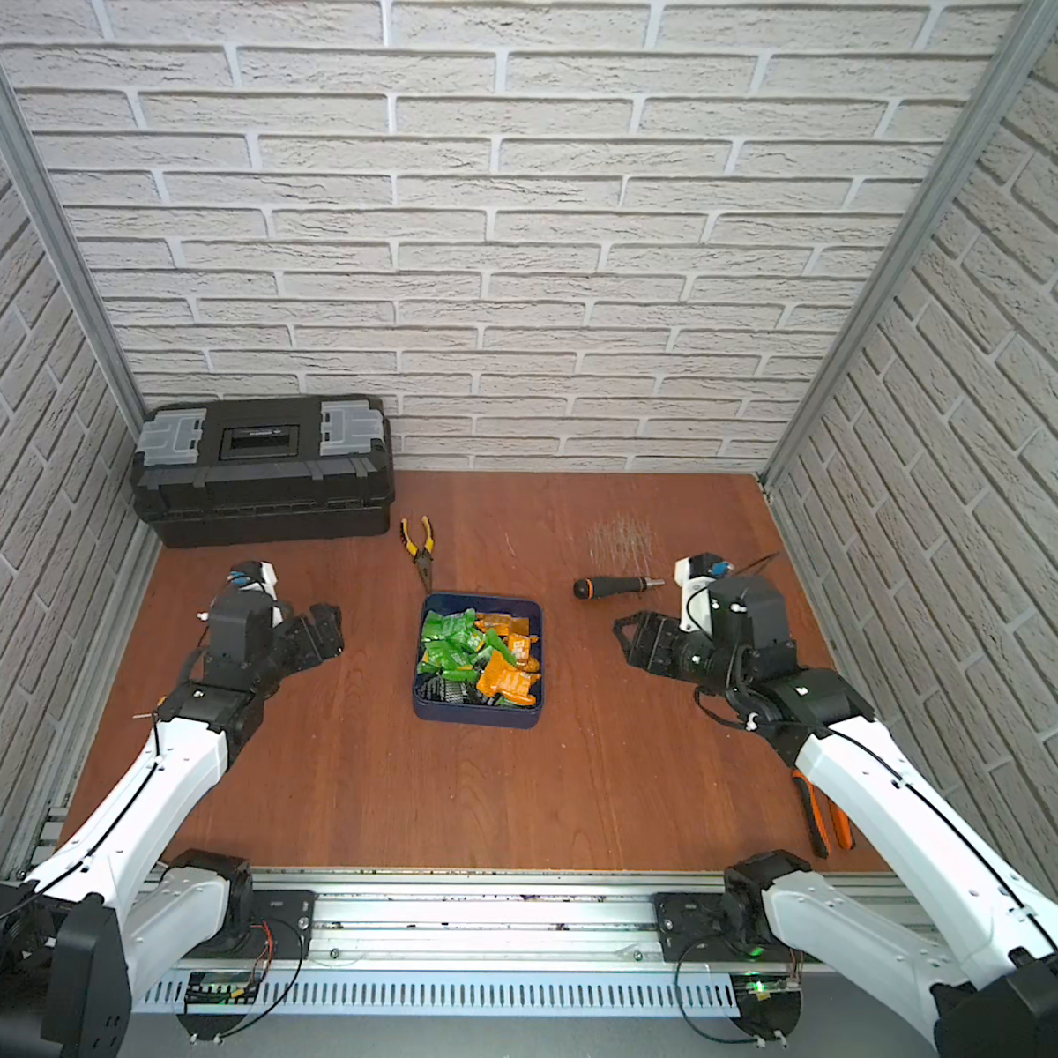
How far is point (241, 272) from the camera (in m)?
0.962
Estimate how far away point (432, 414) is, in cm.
116.9
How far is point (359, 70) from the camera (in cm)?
76.0
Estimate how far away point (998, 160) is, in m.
0.774
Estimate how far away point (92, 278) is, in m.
0.960
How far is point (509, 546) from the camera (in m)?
1.125
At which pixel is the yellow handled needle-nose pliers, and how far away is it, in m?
(423, 558), 1.092 m
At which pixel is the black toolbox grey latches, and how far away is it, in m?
(272, 470), 0.996 m
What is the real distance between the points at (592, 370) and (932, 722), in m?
0.712
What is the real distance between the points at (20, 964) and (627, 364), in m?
1.069
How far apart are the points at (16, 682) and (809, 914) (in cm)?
95.0
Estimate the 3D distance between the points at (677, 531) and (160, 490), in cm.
88.3
